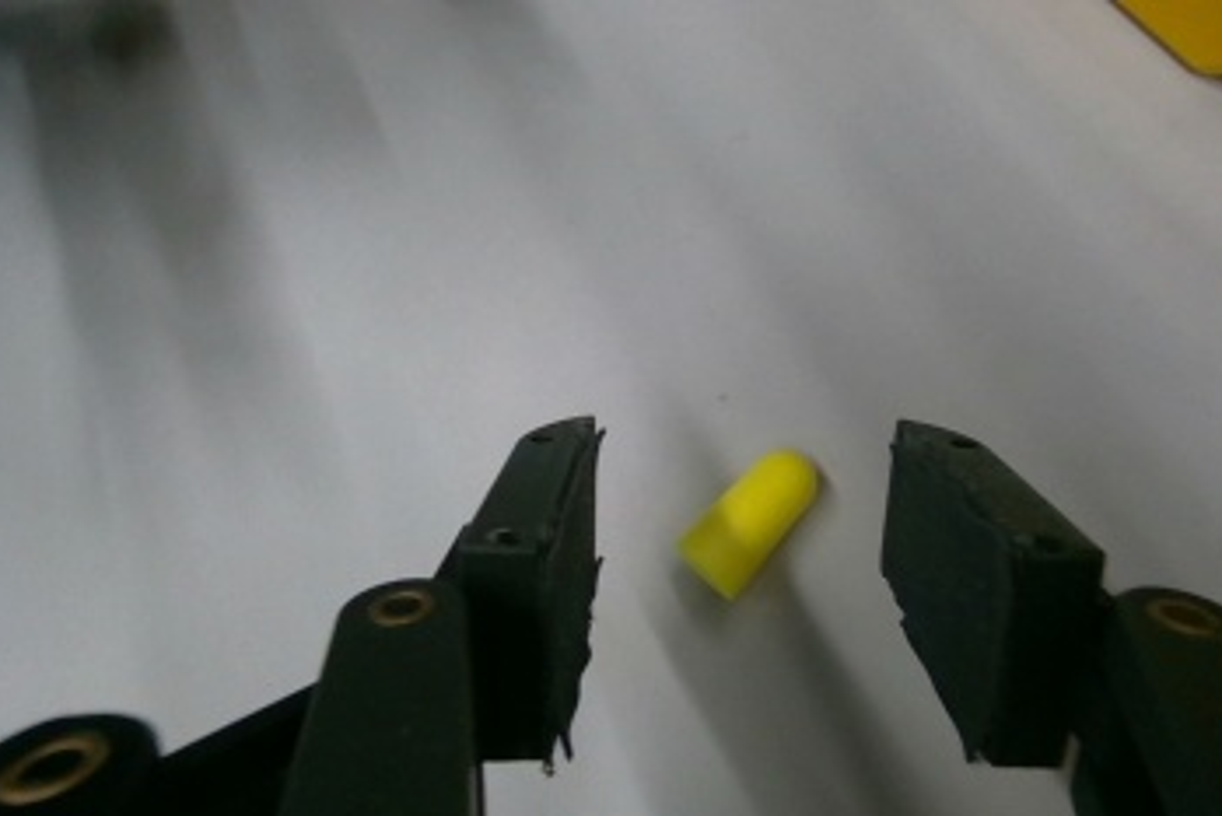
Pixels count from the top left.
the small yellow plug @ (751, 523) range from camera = 121 mm
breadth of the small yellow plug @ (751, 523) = 13 mm
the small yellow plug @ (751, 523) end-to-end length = 26 mm
